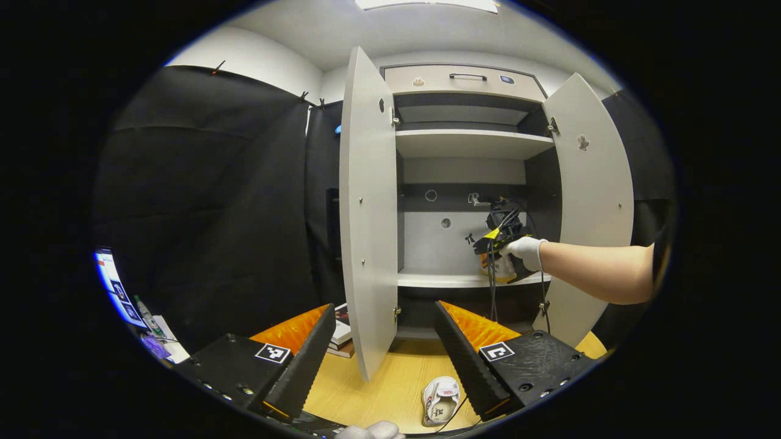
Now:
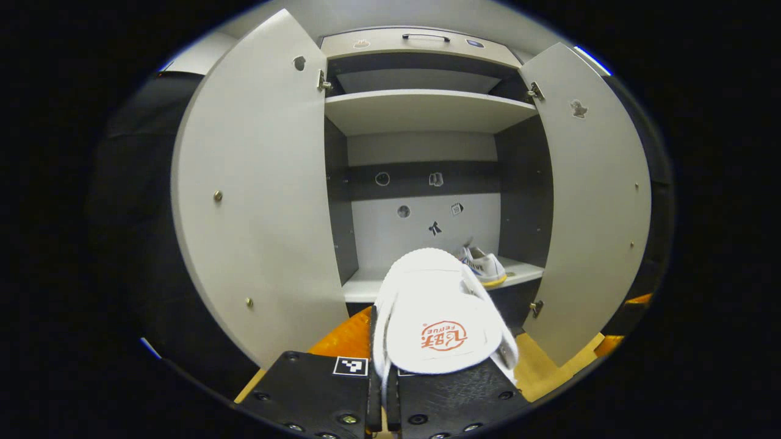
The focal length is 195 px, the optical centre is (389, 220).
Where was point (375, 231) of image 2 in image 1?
[422, 237]
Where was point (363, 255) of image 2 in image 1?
[409, 255]
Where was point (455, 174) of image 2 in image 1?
[489, 195]
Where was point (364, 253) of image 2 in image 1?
[410, 254]
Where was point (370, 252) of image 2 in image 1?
[415, 253]
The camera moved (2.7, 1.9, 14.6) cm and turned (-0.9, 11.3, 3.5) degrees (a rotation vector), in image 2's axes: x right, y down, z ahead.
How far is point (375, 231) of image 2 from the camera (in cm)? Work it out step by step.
In image 1: (422, 237)
Lens distortion: small
Without the rotation = (422, 237) rotated by (0.9, -11.3, -3.5) degrees = (384, 233)
Shift in x = 384 - 375 = 9 px, too small to triangulate
Estimated depth ≈ 59.5 cm
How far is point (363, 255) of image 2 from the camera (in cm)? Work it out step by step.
In image 1: (409, 255)
Lens distortion: small
Without the rotation = (409, 255) rotated by (0.9, -11.3, -3.5) degrees = (372, 252)
Shift in x = 372 - 363 = 9 px, too small to triangulate
Estimated depth ≈ 60.8 cm
